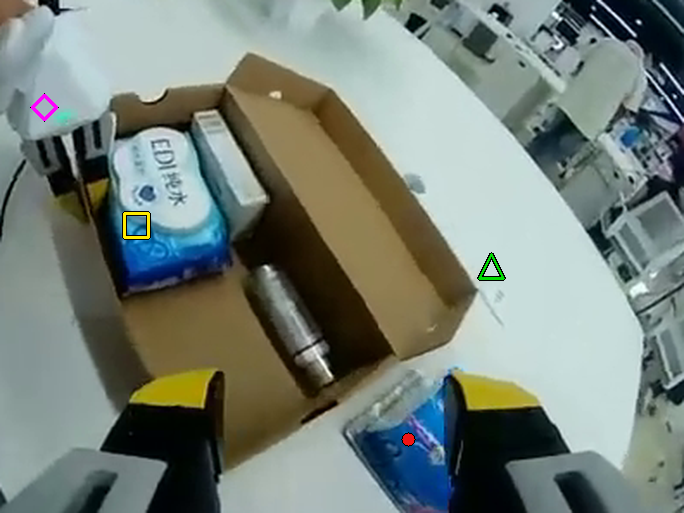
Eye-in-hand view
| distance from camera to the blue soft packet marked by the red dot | 26.2 centimeters |
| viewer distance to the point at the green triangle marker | 52.6 centimeters |
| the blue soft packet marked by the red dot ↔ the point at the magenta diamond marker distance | 33.3 centimeters |
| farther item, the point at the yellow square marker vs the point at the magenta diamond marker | the point at the yellow square marker |
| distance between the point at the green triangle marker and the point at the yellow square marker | 47.7 centimeters |
